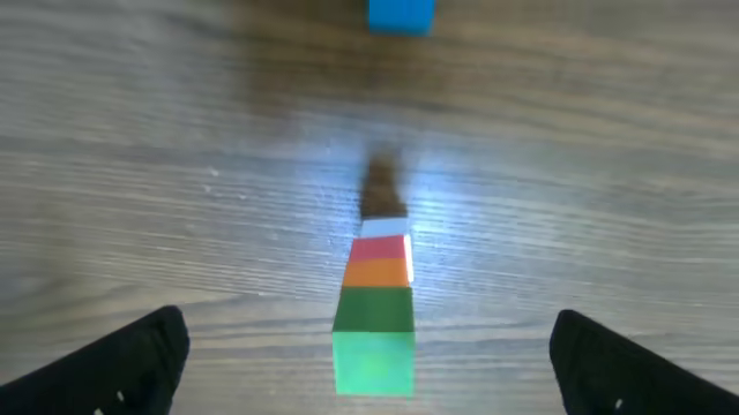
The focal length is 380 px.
1. What depth would a depth sensor at the camera report for the green cube at pixel column 373, row 355?
12 cm
2. does the blue cube at pixel column 404, row 23 fall within 8 cm of gripper tips
nope
3. left/right + up/down from the tool axis to the green cube at pixel column 373, row 355
0 cm right; 3 cm down
